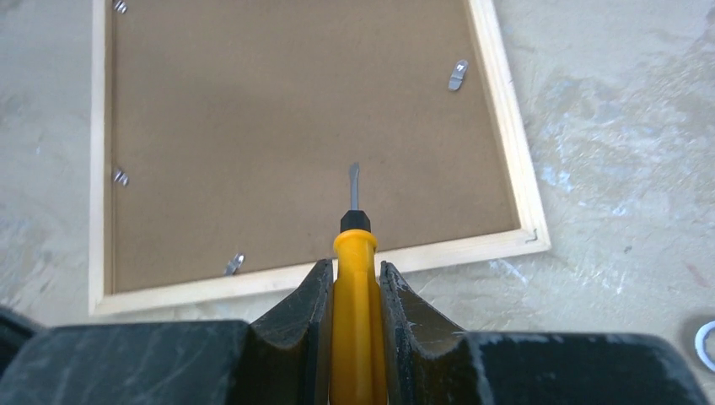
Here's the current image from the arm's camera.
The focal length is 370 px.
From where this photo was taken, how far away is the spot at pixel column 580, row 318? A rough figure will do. 0.22 metres
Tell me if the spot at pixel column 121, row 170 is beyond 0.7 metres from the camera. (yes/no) no
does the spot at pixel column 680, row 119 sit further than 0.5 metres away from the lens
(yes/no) no
